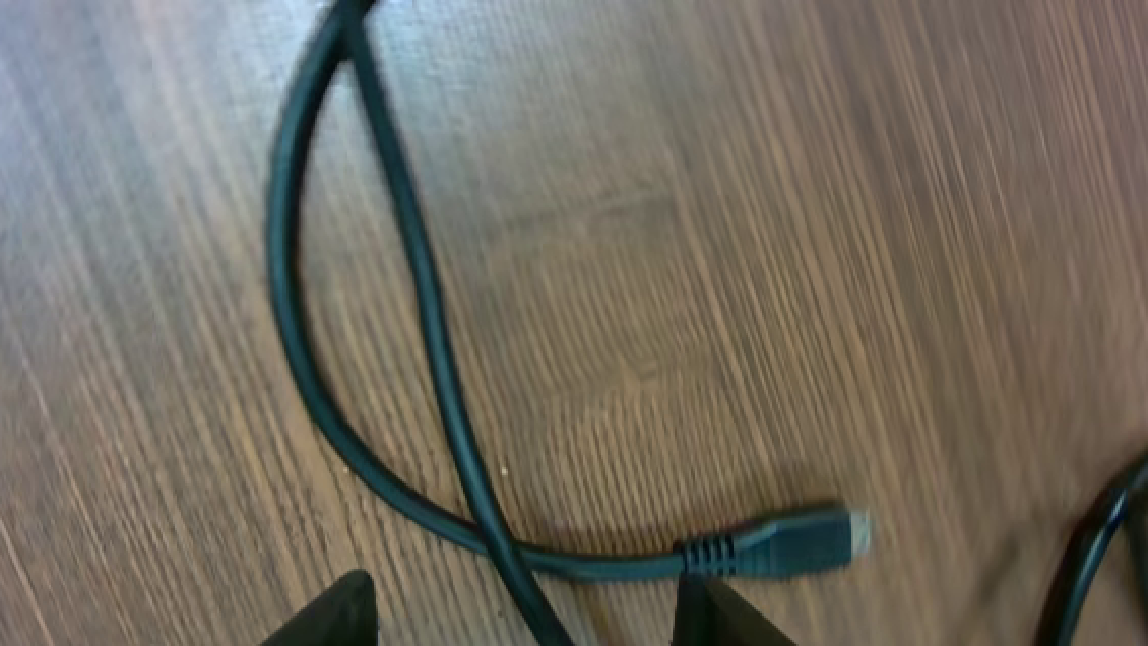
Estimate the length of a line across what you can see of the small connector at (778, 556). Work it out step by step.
Actual span ≈ 1.5 cm
Endpoints: (771, 517), (783, 578)
Span in the image = √((783 - 771)² + (578 - 517)²) = 62 px
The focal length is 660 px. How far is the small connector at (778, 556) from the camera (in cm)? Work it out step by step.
Depth = focal length × actual span / span in the image = 660 × 1.5 / 62 = 16.0 cm
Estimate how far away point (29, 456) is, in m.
0.126
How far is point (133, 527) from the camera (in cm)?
13.0
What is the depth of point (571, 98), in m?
0.140
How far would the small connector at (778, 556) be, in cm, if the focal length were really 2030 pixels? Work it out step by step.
Depth = focal length × actual span / span in the image = 2030 × 1.5 / 62 = 49.1 cm
